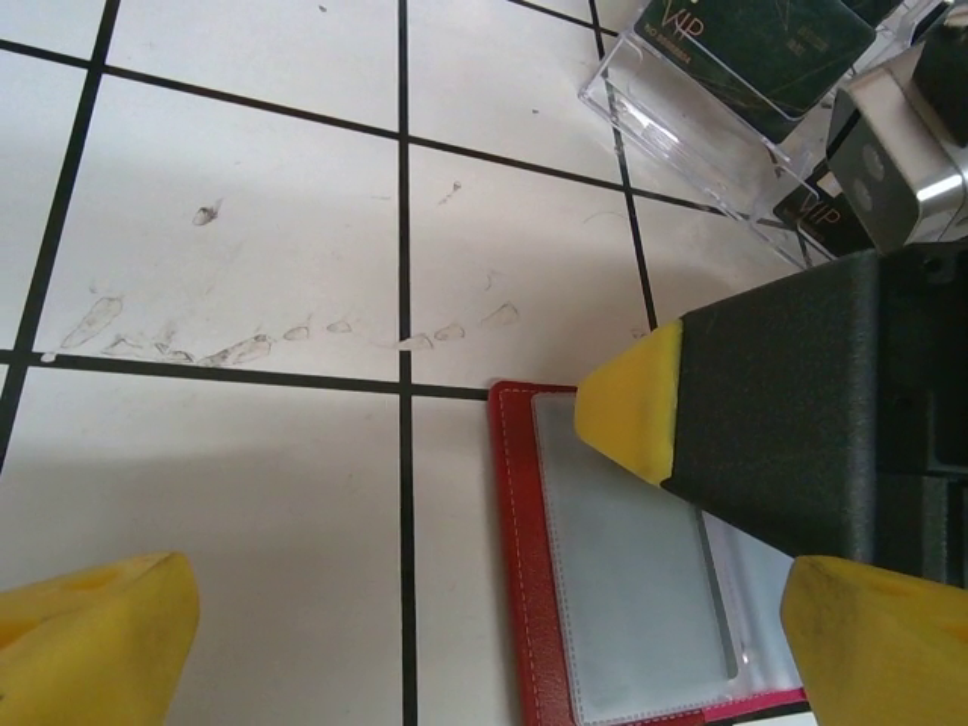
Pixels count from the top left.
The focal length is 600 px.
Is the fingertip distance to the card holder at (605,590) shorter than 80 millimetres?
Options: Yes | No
No
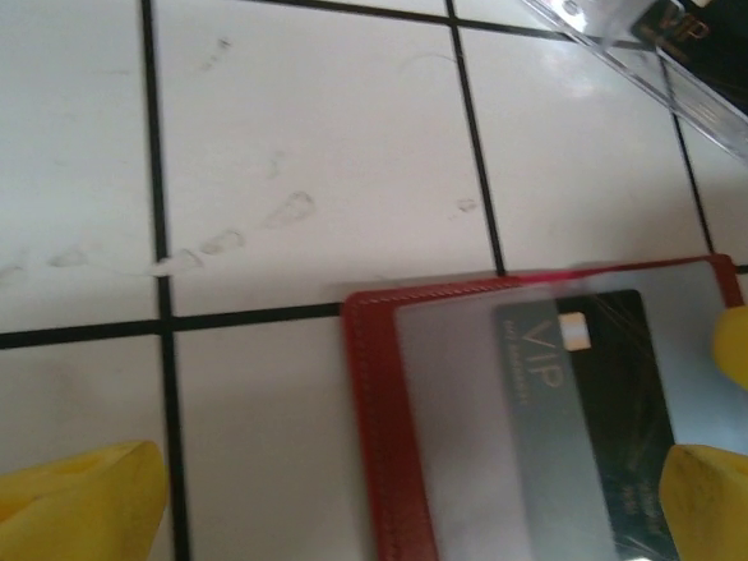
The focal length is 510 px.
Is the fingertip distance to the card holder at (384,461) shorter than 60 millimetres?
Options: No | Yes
Yes
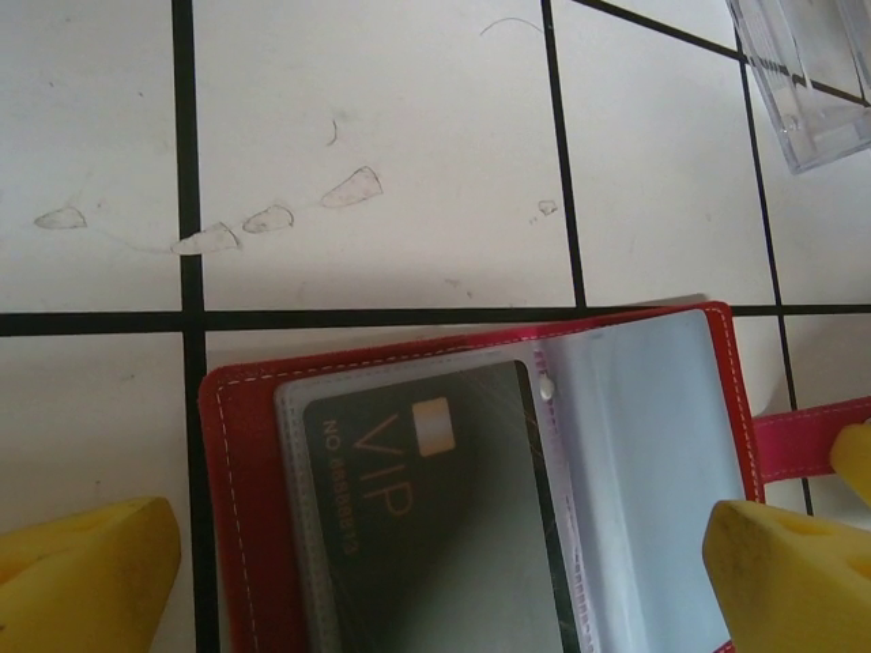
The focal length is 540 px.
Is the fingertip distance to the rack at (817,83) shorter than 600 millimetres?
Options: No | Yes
Yes
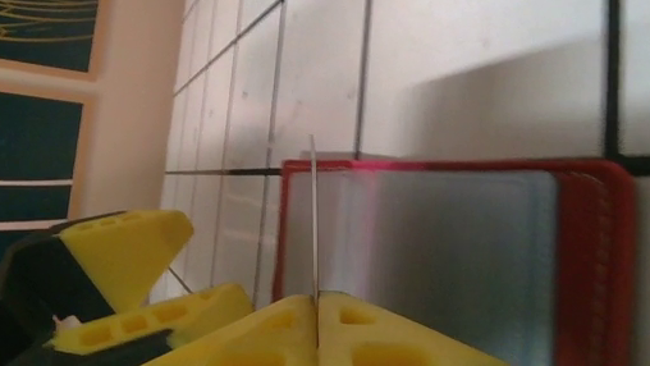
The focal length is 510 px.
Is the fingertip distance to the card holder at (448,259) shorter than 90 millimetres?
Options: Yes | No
Yes
